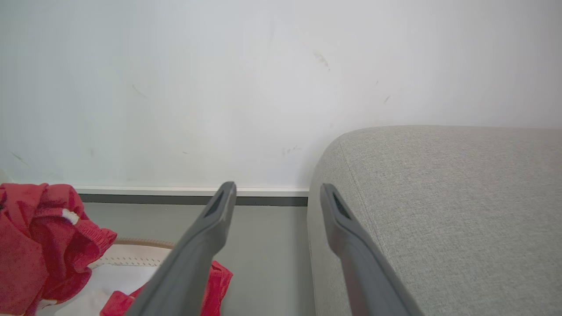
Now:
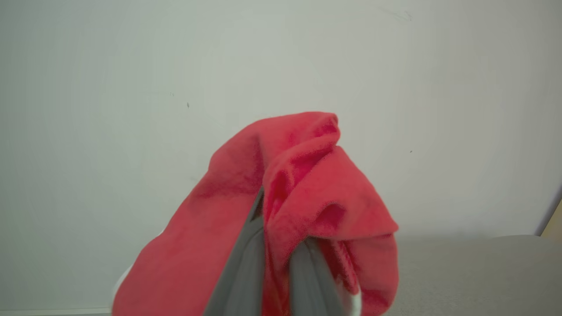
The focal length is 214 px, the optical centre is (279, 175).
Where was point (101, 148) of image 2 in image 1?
[208, 18]
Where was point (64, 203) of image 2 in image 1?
[180, 84]
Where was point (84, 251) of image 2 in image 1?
[200, 132]
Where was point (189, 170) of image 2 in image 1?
[292, 38]
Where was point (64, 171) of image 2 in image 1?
[178, 48]
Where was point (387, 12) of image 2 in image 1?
out of view
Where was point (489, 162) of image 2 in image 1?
out of view
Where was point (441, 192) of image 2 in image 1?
out of view
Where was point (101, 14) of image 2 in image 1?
out of view
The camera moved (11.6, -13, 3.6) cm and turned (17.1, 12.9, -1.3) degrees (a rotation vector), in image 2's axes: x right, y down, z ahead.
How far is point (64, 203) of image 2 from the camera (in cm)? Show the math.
Match in image 1: (180, 84)
Lens distortion: too large to triangulate
Depth by eye ≈ 42.5 cm
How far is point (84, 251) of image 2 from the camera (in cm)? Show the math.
Match in image 1: (200, 132)
Lens distortion: too large to triangulate
Depth by eye ≈ 46.6 cm
